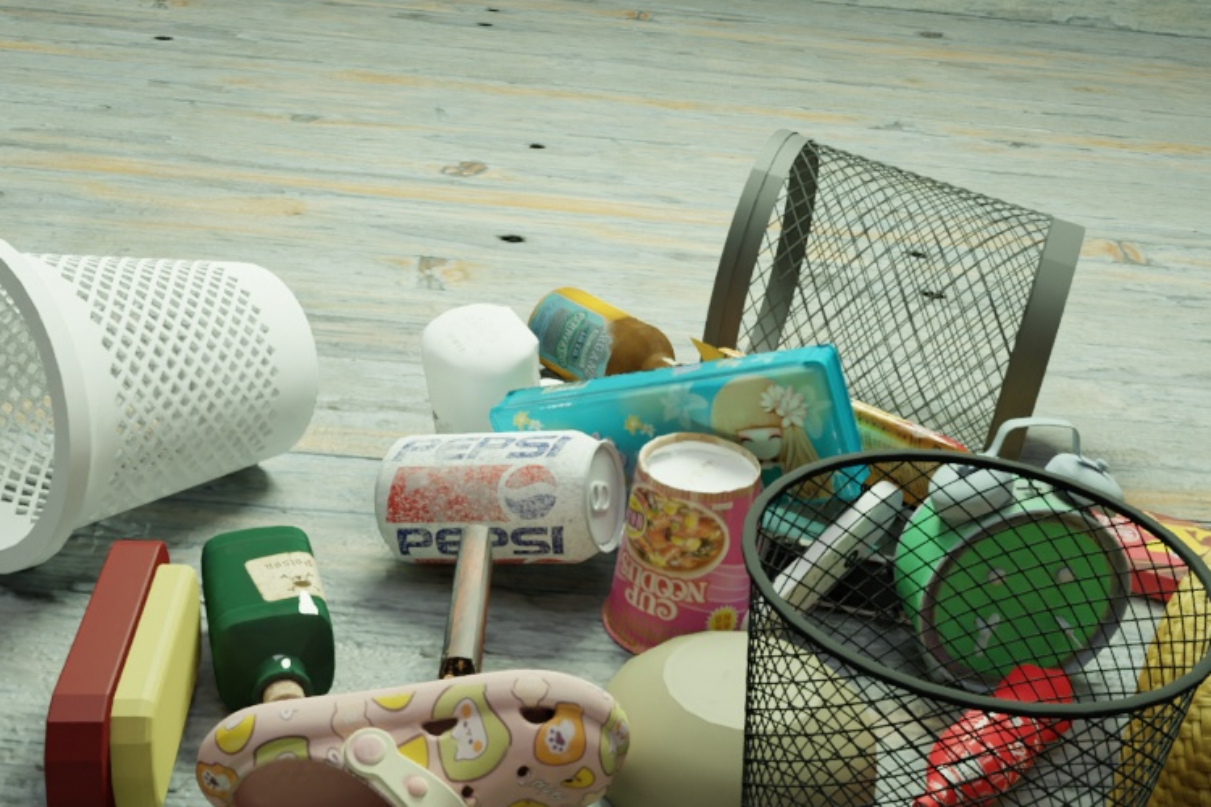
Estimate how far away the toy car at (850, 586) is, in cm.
91.3
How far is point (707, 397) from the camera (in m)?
0.889
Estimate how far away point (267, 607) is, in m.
0.750
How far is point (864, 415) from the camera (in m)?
0.945
